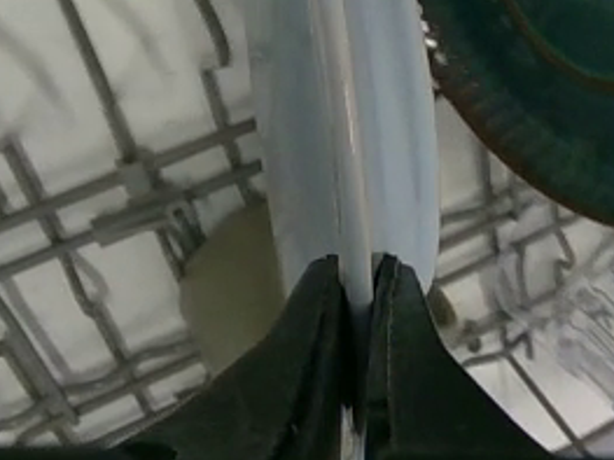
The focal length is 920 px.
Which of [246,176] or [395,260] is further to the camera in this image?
[246,176]

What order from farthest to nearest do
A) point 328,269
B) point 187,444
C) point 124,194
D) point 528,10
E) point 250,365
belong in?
point 124,194 → point 528,10 → point 328,269 → point 250,365 → point 187,444

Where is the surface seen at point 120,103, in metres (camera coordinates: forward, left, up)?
(0.265, 0.053, 0.036)

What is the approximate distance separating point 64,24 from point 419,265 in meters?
0.137

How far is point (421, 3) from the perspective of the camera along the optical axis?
0.259 meters

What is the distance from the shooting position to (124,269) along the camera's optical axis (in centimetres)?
29.9

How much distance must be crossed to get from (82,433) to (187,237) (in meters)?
0.086

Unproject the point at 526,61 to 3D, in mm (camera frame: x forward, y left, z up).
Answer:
(247, -61, 46)

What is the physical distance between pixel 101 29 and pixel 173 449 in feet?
0.632

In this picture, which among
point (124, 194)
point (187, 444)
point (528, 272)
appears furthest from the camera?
point (528, 272)

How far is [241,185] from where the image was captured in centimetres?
29.4

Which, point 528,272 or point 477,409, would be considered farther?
point 528,272

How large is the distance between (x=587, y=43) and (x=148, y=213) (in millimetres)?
141

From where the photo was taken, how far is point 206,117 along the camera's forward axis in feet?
0.912

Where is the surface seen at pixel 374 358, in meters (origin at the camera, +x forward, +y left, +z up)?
(0.101, -0.008, -0.014)

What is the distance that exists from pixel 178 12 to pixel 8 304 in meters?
0.106

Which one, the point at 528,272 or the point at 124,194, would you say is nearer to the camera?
the point at 124,194

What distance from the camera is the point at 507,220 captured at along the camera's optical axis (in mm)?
351

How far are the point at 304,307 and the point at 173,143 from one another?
0.168m

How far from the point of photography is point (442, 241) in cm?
34.5

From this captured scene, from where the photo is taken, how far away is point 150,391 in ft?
1.094

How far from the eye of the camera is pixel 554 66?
0.239 m

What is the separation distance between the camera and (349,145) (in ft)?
0.432
